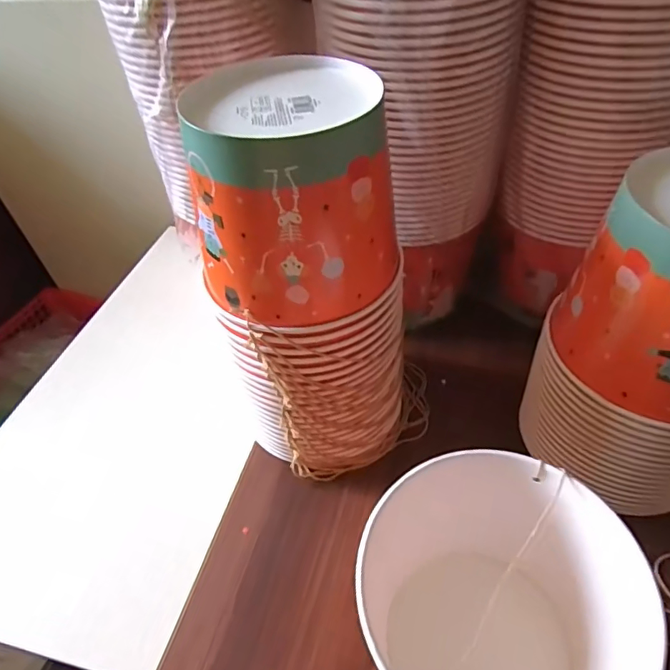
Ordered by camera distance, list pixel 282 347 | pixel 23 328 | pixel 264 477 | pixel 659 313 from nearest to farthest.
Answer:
pixel 659 313 → pixel 282 347 → pixel 264 477 → pixel 23 328

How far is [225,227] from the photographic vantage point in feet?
1.097

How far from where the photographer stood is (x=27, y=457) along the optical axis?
0.580 metres

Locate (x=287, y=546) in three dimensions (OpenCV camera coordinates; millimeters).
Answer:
(-41, 185, 444)

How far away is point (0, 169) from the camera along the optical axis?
1.077 m

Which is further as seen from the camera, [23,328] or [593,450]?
[23,328]

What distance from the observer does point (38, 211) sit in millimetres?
1186

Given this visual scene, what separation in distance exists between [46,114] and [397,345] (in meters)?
1.112

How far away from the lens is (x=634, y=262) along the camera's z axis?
316 mm

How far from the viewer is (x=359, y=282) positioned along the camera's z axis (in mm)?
365

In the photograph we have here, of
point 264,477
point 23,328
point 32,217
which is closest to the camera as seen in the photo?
point 264,477

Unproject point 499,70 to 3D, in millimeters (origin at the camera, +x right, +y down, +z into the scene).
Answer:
(137, -220, 425)

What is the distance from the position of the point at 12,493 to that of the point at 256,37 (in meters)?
0.534

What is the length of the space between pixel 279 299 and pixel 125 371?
0.431 meters

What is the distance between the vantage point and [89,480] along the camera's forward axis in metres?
0.630

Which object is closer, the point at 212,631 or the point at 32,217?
the point at 212,631

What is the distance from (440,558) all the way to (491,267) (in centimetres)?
35.7

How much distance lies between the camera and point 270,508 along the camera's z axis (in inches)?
18.57

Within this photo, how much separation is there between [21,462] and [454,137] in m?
0.566

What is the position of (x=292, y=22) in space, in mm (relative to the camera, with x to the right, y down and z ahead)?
(-41, -301, 497)

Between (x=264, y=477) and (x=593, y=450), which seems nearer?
(x=593, y=450)

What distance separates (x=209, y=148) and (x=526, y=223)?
0.332 m

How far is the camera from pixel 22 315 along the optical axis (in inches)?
41.94
